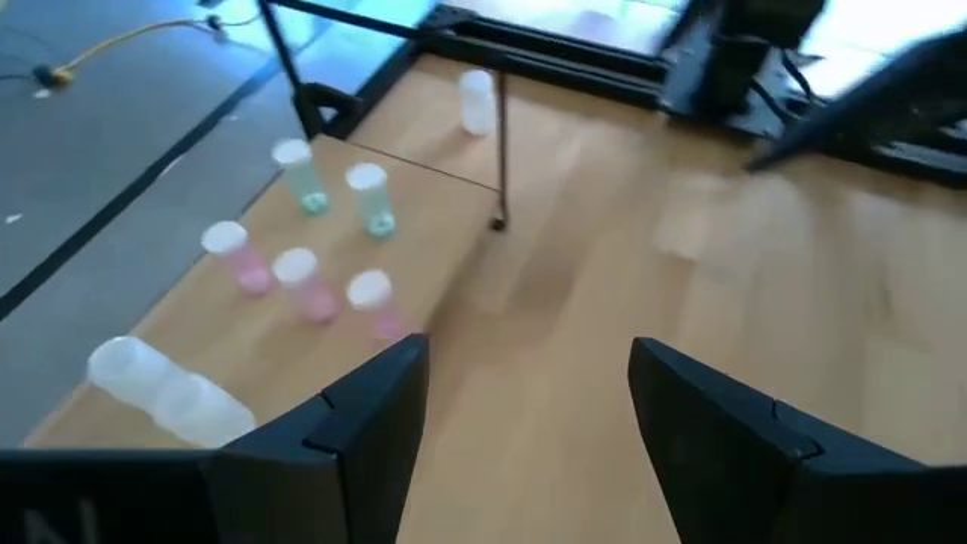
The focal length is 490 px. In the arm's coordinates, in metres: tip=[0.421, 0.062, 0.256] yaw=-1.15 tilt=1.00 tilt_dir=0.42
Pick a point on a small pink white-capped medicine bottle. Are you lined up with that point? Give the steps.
Small pink white-capped medicine bottle: at (296, 263)
Spot straight below the gripper: below the image
Offset right in the image ≈ -0.133 m
Offset up in the image ≈ 0.146 m
Image right, in the arm's axes = (cos(yaw), sin(yaw)) = (cos(-1.15), sin(-1.15)) = (0.408, -0.913)
Image up, in the arm's axes = (-sin(yaw), cos(yaw)) = (0.913, 0.408)
Move = offset right × image right + offset up × image up = -0.133 × (0.408, -0.913) + 0.146 × (0.913, 0.408) = (0.079, 0.181) m
Goal = tip + move = (0.421, 0.062) + (0.079, 0.181) = (0.500, 0.243) m
Length of the move = √(0.079² + 0.181²) = 0.197 m
Lined up (within 0.02 m)? 0.197 ≥ 0.02, so no
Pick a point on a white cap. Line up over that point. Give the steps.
White cap: at (370, 287)
Spot straight below the gripper: below the image
Offset right in the image ≈ -0.082 m
Offset up in the image ≈ 0.125 m
Image right, in the arm's axes = (cos(yaw), sin(yaw)) = (cos(-1.15), sin(-1.15)) = (0.408, -0.913)
Image up, in the arm's axes = (-sin(yaw), cos(yaw)) = (0.913, 0.408)
Move = offset right × image right + offset up × image up = -0.082 × (0.408, -0.913) + 0.125 × (0.913, 0.408) = (0.081, 0.126) m
Goal = tip + move = (0.421, 0.062) + (0.081, 0.126) = (0.502, 0.188) m
Length of the move = √(0.081² + 0.126²) = 0.150 m
Lined up before moving (within 0.02 m)? 0.150 ≥ 0.02, so no
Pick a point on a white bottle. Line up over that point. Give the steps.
White bottle: at (478, 100)
Spot straight below the gripper: below the image
Offset right in the image ≈ -0.020 m
Offset up in the image ≈ 0.399 m
Image right, in the arm's axes = (cos(yaw), sin(yaw)) = (cos(-1.15), sin(-1.15)) = (0.408, -0.913)
Image up, in the arm's axes = (-sin(yaw), cos(yaw)) = (0.913, 0.408)
Move = offset right × image right + offset up × image up = -0.020 × (0.408, -0.913) + 0.399 × (0.913, 0.408) = (0.356, 0.181) m
Goal = tip + move = (0.421, 0.062) + (0.356, 0.181) = (0.777, 0.243) m
Length of the move = √(0.356² + 0.181²) = 0.399 m
Lined up before moving (within 0.02 m)? 0.399 ≥ 0.02, so no
